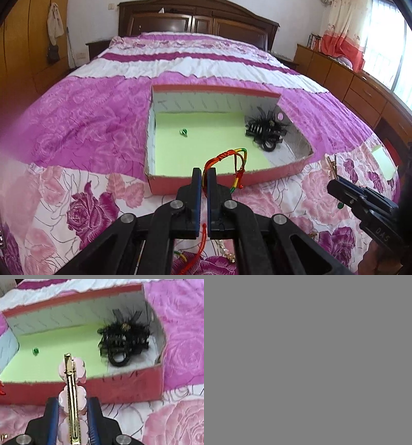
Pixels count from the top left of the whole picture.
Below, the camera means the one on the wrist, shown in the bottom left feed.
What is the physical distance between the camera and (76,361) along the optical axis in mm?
141

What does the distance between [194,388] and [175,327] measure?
132mm

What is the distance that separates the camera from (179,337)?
0.285 metres

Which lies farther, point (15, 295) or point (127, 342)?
point (15, 295)

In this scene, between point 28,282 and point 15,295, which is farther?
point 28,282

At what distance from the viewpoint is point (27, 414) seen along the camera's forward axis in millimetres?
239

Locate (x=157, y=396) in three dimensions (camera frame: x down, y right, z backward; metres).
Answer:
(0.039, 0.065, -0.215)

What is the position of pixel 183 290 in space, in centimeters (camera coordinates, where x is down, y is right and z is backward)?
(-17.4, 20.9, -43.5)

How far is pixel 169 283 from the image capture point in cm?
49.3

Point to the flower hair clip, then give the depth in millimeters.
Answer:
(71,397), 116 millimeters

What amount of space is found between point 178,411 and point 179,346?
110 millimetres

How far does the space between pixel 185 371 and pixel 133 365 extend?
0.236ft

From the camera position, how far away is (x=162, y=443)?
172 millimetres

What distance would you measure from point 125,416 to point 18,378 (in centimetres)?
19.0

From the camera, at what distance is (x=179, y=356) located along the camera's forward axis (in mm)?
257

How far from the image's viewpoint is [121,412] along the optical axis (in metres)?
0.216

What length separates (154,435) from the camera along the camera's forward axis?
0.600ft

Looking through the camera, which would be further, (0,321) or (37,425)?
(0,321)
